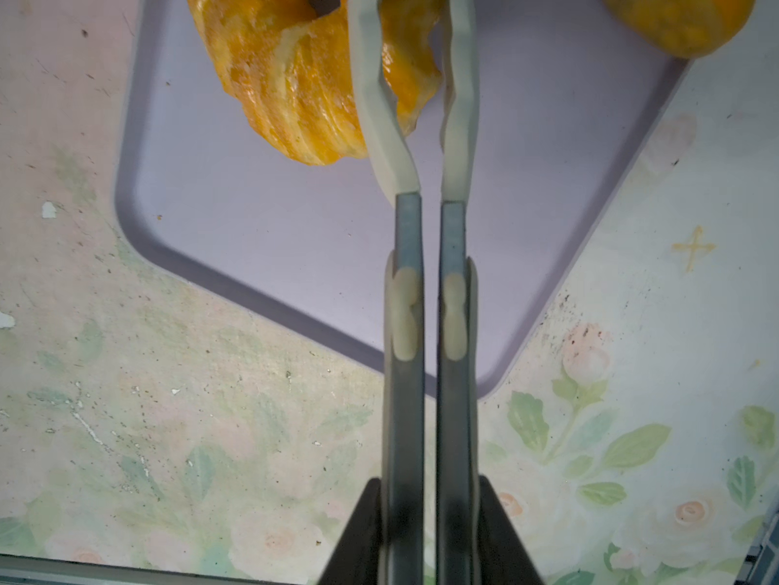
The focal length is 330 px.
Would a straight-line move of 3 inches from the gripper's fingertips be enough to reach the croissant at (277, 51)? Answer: nope
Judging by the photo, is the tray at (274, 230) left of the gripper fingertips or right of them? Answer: left
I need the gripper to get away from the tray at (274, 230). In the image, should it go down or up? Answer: down
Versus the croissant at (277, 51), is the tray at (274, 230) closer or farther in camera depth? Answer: farther
